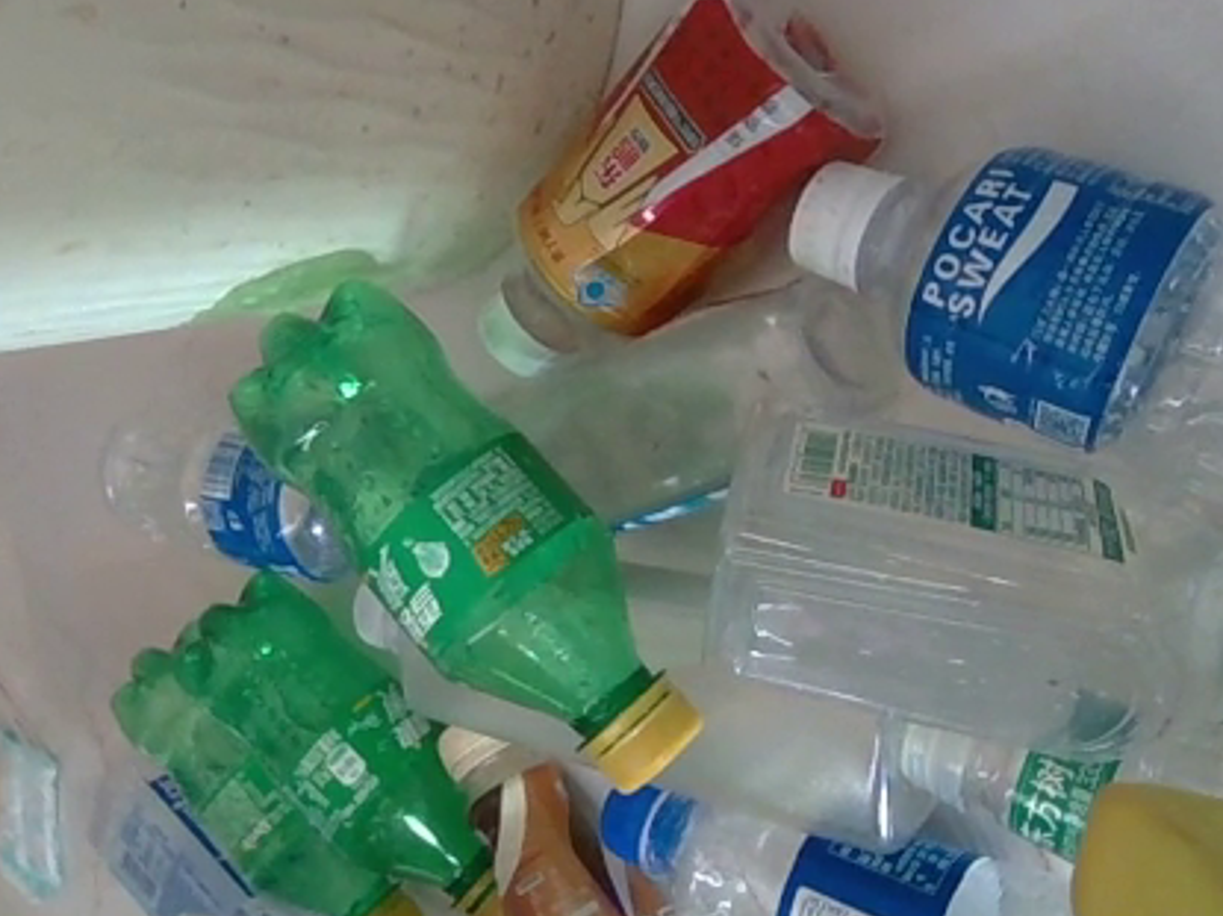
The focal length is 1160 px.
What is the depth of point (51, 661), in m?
0.65
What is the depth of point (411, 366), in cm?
32.6
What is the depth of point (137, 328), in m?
0.34
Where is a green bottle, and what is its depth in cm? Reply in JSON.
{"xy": [475, 543], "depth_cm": 30.0}
